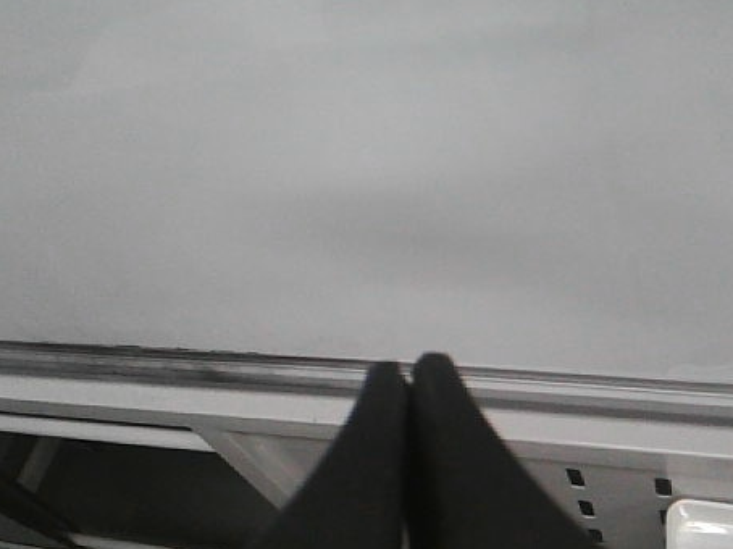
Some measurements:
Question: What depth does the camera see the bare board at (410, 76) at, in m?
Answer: 0.203

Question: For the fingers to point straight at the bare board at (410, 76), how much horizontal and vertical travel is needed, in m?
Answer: left 0.001, up 0.030

